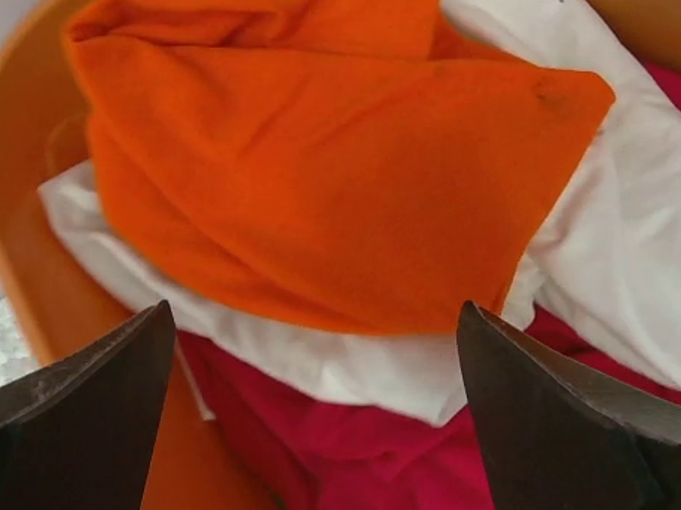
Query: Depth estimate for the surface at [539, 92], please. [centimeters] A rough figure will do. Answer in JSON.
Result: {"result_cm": 22}
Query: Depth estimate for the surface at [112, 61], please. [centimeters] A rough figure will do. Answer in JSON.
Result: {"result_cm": 22}
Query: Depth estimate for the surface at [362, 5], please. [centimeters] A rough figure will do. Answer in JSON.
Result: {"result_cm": 24}
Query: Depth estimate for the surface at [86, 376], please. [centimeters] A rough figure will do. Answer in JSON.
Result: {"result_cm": 10}
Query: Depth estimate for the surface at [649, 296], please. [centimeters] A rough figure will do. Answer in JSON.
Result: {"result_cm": 20}
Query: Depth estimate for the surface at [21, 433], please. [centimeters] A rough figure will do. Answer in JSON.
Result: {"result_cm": 7}
